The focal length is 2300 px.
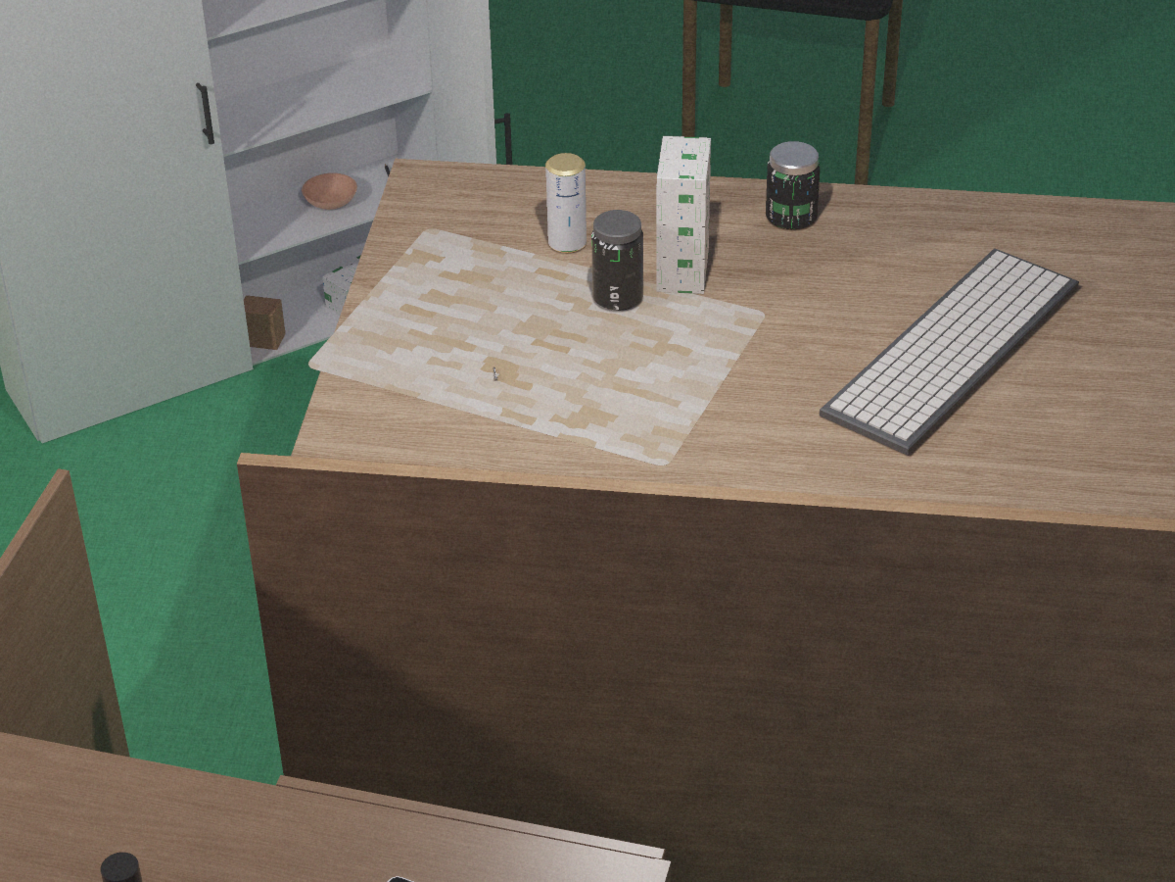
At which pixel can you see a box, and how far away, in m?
(682,215), 3.010 m

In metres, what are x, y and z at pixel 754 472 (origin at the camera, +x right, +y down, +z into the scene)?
(0.204, 0.039, 2.806)

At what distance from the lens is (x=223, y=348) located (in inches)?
174.68

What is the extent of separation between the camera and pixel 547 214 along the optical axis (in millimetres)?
3145

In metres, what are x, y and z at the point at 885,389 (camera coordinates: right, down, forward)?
(0.376, -0.065, 2.899)

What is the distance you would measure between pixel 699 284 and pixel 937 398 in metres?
0.38

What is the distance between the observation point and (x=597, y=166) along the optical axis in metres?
5.04

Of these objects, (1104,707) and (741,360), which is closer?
(1104,707)

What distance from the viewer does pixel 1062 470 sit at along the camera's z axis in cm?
279.9

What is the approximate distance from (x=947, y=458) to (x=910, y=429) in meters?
0.06

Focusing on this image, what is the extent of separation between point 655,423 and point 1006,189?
7.488ft

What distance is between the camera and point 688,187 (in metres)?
2.98

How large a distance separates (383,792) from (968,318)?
3.219 ft

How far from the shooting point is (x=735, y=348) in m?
3.00

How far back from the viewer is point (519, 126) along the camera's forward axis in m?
5.17

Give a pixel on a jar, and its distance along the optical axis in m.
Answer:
(792, 185), 3.148 m

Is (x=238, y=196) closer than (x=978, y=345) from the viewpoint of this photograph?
No

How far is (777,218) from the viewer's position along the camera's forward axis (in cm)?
319.1
